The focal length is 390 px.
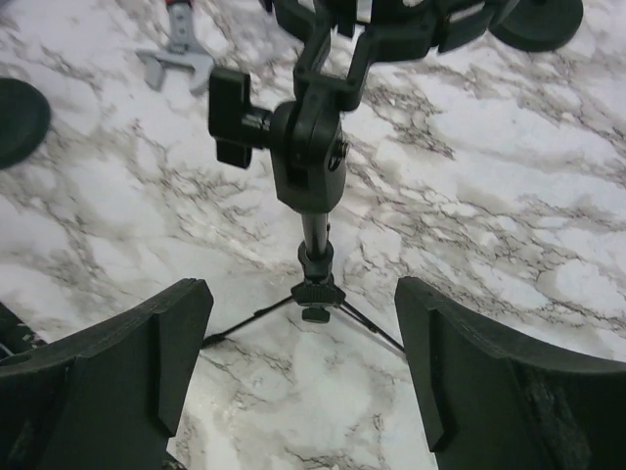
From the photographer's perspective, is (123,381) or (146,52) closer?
(123,381)

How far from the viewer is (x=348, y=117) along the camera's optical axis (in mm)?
411

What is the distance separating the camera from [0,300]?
14.16 inches

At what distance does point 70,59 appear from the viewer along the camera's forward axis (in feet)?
1.444

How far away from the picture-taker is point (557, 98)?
1.356 feet

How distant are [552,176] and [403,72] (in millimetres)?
191

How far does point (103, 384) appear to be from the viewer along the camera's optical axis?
3.08 inches

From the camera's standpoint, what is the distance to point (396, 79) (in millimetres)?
424

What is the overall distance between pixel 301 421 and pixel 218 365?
87 mm

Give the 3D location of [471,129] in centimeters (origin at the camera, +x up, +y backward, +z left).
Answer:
(11.3, -40.4, -16.5)

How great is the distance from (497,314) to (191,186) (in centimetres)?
31.9

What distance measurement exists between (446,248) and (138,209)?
30.6cm

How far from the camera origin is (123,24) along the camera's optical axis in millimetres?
454

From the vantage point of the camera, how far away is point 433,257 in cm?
36.4

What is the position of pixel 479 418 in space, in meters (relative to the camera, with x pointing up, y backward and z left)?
(-0.037, -0.077, -0.033)

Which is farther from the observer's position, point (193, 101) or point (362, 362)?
point (193, 101)

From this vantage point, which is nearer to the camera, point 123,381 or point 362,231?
point 123,381

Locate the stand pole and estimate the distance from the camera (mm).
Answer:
[313,230], 165 mm
